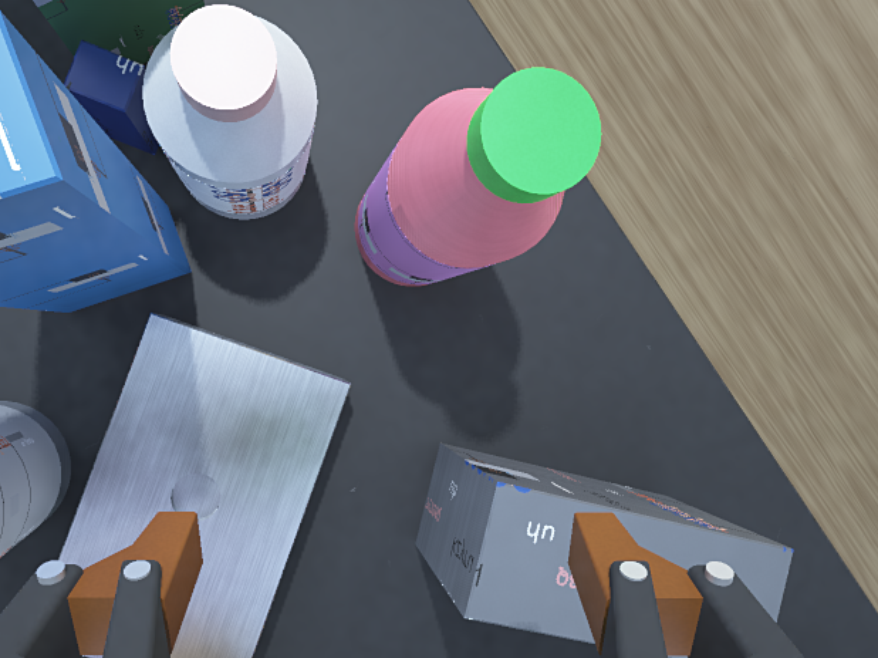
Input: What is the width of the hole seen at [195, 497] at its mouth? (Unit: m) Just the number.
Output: 0.020
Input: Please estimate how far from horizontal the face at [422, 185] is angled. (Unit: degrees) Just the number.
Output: 67
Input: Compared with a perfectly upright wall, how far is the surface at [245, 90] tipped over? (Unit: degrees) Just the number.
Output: 90
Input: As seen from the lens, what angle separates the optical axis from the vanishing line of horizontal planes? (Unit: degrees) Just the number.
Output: 77
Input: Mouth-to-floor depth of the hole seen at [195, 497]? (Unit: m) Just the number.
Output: 0.005
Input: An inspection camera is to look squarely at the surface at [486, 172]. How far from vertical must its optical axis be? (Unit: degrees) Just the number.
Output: 89
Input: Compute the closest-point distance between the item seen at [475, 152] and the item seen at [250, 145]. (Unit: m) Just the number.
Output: 0.027
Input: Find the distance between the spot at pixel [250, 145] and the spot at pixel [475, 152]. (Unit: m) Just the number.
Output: 0.087
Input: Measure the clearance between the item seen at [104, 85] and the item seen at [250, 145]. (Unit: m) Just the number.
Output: 0.006
